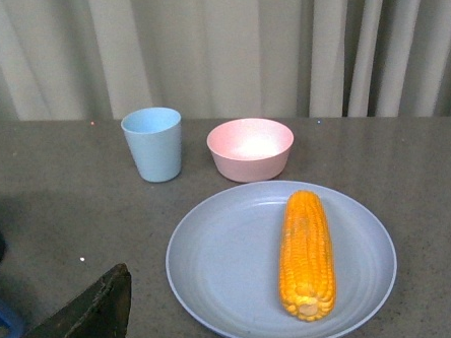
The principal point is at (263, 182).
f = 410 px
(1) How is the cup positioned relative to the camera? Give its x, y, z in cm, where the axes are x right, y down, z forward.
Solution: (-13.7, -4.9, 50.5)
